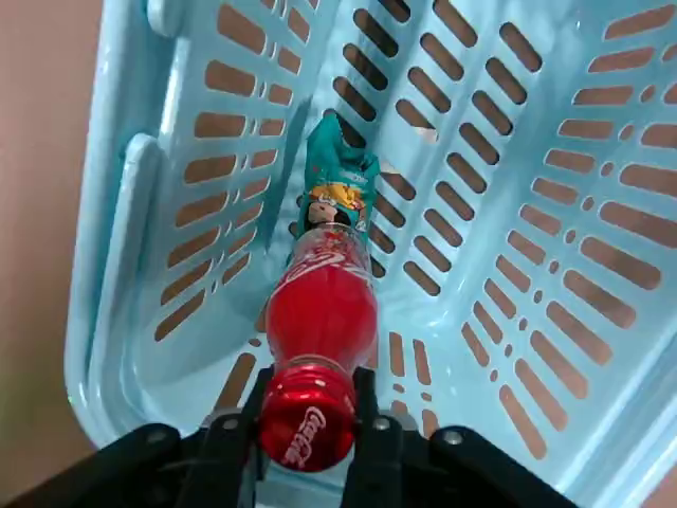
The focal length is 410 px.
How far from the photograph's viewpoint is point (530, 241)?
0.260 metres

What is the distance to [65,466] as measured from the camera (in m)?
0.411

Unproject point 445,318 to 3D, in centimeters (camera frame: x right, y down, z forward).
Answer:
(8.5, 4.7, 33.0)

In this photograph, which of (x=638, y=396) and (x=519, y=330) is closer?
(x=638, y=396)

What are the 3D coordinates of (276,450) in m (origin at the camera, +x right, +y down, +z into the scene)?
(-0.018, 0.053, 0.114)

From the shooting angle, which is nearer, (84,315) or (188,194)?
(84,315)

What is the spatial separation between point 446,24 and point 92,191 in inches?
9.60

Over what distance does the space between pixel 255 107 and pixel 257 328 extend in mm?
136

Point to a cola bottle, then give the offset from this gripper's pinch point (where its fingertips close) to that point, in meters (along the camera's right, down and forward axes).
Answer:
[319, 318], offset (0.001, -0.028, 0.001)

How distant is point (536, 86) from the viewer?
0.278 metres

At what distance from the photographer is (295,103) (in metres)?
0.266

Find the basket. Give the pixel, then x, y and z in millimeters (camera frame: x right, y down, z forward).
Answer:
(115,266), at (-77, 2, 140)

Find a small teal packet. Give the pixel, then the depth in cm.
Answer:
(336, 189), 27.7 cm

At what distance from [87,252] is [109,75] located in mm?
57

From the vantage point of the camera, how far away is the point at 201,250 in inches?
8.13

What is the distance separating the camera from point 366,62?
0.918 ft

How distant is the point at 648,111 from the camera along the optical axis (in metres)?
0.197

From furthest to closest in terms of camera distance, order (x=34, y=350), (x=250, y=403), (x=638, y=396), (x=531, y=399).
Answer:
(x=34, y=350) → (x=531, y=399) → (x=638, y=396) → (x=250, y=403)

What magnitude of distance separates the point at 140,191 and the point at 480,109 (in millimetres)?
236

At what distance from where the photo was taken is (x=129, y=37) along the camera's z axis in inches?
4.63
